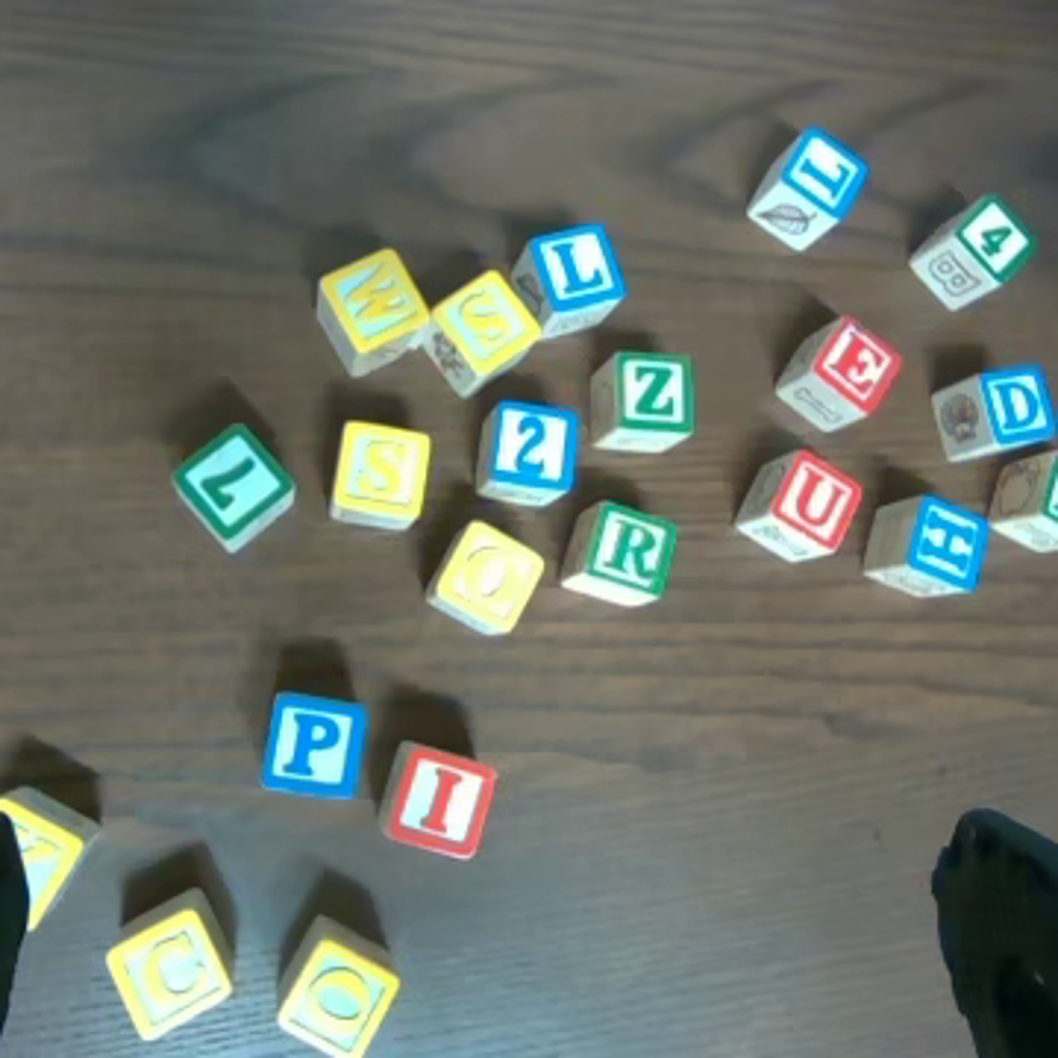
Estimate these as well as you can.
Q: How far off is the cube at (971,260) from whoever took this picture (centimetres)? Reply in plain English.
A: The camera is 39.3 centimetres from the cube at (971,260).
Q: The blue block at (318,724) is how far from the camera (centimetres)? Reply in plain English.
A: The blue block at (318,724) sits about 31.1 centimetres away.
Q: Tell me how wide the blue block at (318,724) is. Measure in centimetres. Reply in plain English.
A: My estimate is 2.9 centimetres.
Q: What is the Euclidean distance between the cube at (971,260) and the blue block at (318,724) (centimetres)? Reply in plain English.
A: Straight line: 32.1 centimetres.
